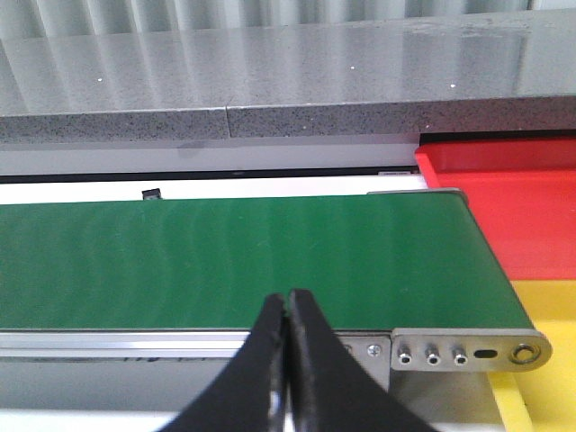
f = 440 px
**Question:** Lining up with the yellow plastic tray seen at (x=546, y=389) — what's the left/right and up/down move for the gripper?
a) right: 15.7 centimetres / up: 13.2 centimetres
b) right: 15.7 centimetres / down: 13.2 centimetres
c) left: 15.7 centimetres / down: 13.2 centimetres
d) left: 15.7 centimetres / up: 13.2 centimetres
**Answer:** b) right: 15.7 centimetres / down: 13.2 centimetres

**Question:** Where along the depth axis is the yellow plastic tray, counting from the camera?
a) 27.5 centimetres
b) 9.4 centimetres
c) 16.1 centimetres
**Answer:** a) 27.5 centimetres

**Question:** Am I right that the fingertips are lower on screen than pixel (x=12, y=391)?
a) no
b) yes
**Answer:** a) no

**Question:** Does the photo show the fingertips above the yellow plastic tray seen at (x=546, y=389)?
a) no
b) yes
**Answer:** b) yes

